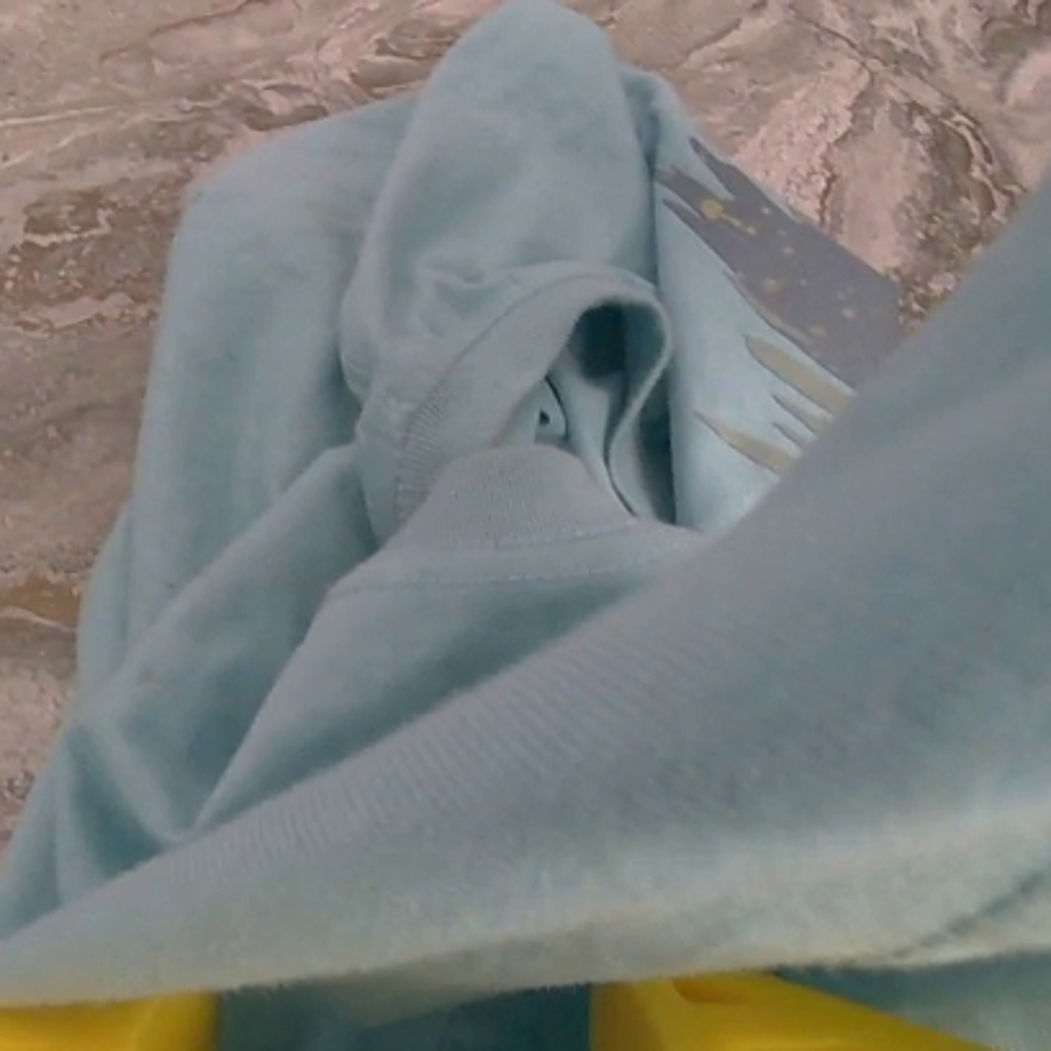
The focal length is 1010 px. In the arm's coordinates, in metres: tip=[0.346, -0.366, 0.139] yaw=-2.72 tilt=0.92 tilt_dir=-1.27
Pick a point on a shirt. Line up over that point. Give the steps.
Shirt: pixel (659, 772)
Spot straight below the gripper: (401, 995)
Error right in the picture ≈ 0.012 m
Error up in the picture ≈ 0.010 m
Picture right, in the arm's axes = (cos(yaw), sin(yaw)) = (cos(-2.72), sin(-2.72)) = (-0.912, -0.409)
Picture up, in the arm's axes = (-sin(yaw), cos(yaw)) = (0.409, -0.912)
Move = error right × picture right + error up × picture up = 0.012 × (-0.912, -0.409) + 0.010 × (0.409, -0.912) = (-0.007, -0.014) m
Goal = tip + move = (0.346, -0.366) + (-0.007, -0.014) = (0.339, -0.380) m
Distance to move = √((-0.007)² + (-0.014)²) = 0.016 m
Already lined up (within 0.02 m)? 0.016 < 0.02, so yes
